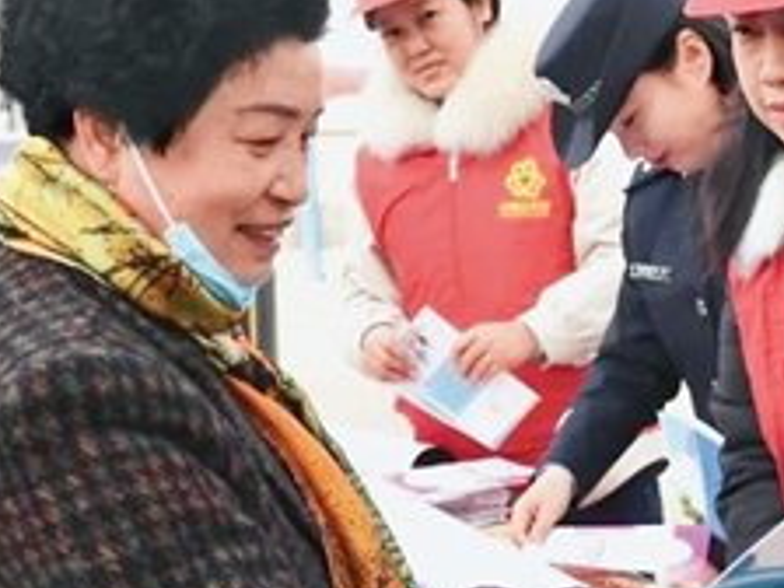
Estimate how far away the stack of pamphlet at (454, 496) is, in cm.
323.6
